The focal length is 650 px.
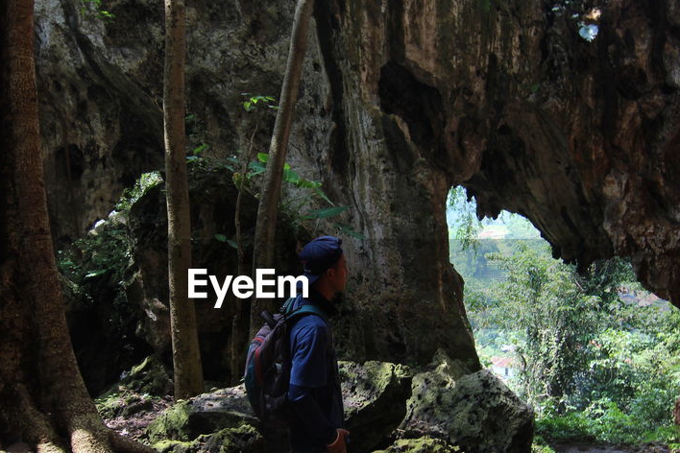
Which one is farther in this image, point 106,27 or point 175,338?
point 106,27

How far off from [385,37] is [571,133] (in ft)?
15.3

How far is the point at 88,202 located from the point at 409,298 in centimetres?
799

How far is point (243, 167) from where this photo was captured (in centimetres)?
931

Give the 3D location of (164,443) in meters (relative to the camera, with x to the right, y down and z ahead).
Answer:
(-1.69, 2.11, 6.16)

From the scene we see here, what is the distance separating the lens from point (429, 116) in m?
14.9

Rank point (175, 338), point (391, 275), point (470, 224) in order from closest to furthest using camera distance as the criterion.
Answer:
point (175, 338) < point (391, 275) < point (470, 224)

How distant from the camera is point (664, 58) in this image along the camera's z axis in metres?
13.8

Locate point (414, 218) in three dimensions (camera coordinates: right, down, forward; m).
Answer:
(1.58, -0.15, 13.90)

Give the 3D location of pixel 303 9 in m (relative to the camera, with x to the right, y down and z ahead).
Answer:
(-0.49, -2.88, 9.02)

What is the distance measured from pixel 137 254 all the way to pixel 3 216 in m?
5.94

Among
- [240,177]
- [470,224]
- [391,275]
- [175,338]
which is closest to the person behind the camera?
[175,338]

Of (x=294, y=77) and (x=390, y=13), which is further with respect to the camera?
(x=390, y=13)

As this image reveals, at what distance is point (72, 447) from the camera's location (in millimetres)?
3615

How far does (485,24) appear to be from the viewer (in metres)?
14.3

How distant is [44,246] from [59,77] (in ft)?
39.4

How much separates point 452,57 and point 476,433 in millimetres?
8767

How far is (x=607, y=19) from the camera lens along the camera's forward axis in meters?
14.2

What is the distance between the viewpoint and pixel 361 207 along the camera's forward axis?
14.3m

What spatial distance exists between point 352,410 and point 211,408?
1.59 meters

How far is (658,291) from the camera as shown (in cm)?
1470

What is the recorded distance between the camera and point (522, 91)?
14.6 meters
